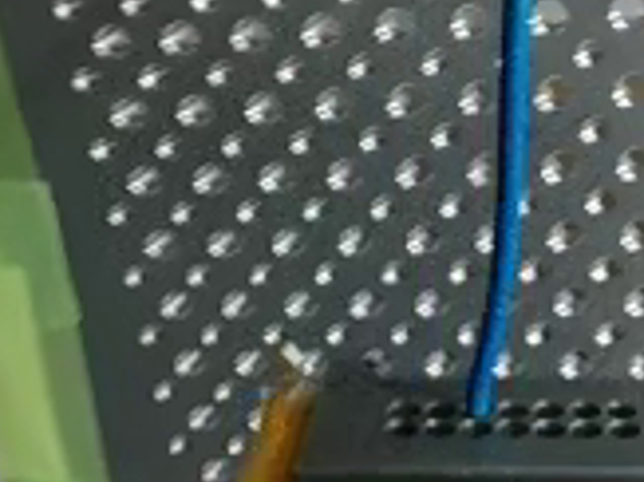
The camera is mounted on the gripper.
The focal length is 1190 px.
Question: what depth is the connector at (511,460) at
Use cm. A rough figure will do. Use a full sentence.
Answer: From the viewpoint of this photo, the connector at (511,460) is 11cm away.

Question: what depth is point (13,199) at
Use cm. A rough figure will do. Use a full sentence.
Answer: From the viewpoint of this photo, point (13,199) is 37cm away.

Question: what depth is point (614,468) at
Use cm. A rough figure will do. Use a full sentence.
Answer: From the viewpoint of this photo, point (614,468) is 11cm away.

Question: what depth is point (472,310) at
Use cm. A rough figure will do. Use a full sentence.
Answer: From the viewpoint of this photo, point (472,310) is 34cm away.

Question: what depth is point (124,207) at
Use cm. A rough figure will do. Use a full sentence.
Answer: From the viewpoint of this photo, point (124,207) is 36cm away.

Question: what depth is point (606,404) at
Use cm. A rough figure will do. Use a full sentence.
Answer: From the viewpoint of this photo, point (606,404) is 12cm away.

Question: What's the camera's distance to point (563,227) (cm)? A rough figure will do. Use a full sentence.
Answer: In camera coordinates, point (563,227) has a depth of 32cm.

